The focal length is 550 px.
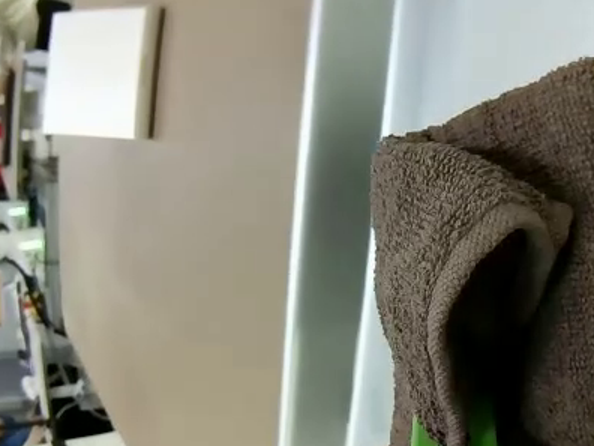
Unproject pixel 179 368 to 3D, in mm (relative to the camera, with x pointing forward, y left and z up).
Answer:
(376, 85, -102)

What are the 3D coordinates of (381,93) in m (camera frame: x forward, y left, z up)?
(0.192, -0.030, 0.047)

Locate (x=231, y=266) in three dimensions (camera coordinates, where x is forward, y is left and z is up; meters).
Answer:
(0.296, 0.036, -0.023)

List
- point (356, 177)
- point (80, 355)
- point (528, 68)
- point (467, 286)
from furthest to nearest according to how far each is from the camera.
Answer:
point (80, 355), point (356, 177), point (528, 68), point (467, 286)

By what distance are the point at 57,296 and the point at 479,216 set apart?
7.165 feet

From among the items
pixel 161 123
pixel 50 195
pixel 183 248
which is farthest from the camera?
pixel 50 195

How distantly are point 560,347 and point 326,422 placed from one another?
0.404ft

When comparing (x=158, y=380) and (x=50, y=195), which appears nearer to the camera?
(x=158, y=380)

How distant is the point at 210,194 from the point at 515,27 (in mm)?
211

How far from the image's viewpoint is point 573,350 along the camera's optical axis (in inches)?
4.28

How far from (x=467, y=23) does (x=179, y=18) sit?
0.262 metres

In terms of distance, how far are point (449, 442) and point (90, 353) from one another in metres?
0.654

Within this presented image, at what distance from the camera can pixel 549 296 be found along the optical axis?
0.374ft

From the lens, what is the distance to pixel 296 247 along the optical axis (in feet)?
0.651

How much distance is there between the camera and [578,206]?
10.9 centimetres

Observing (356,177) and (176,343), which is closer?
(356,177)

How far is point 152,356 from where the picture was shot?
43.1cm

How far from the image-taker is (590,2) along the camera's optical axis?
4.85 inches

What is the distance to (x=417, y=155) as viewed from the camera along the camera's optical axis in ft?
0.429

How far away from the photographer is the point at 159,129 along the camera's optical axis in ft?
1.297

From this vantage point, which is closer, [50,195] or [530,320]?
[530,320]

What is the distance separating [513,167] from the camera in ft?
0.402

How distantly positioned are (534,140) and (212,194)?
223 millimetres
